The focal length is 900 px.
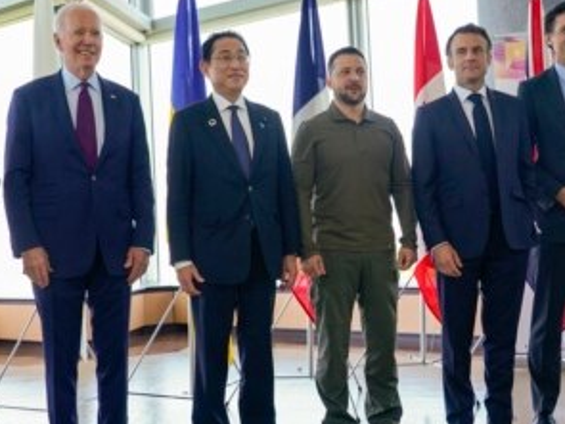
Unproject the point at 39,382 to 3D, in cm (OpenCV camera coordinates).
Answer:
(-156, 109, 577)

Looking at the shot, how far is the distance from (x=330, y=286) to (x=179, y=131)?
791mm

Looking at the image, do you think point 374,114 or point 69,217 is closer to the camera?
point 69,217

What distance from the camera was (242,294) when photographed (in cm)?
314

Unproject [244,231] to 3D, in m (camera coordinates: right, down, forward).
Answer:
(-0.13, 0.06, 3.06)

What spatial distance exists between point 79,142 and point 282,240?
789 millimetres

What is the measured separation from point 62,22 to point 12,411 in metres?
2.59

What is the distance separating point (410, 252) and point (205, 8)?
524cm

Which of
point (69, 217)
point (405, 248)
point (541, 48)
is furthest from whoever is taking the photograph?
point (541, 48)

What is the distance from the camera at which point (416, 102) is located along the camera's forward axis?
5.05 metres

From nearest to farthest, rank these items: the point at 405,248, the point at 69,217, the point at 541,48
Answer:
the point at 69,217 < the point at 405,248 < the point at 541,48

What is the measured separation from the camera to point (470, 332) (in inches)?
135

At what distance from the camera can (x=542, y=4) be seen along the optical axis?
5671 millimetres

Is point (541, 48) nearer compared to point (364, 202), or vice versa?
point (364, 202)

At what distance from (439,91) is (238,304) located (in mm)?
2294

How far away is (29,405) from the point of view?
195 inches

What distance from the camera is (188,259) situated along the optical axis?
3.06 metres

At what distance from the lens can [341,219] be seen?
3286mm

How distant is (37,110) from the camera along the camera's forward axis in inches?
116

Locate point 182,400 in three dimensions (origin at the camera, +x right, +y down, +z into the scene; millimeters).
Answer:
(-544, 1019, 4923)

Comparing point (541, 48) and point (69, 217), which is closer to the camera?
point (69, 217)

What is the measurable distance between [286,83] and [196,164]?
505 cm

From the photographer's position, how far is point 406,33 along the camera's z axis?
290 inches
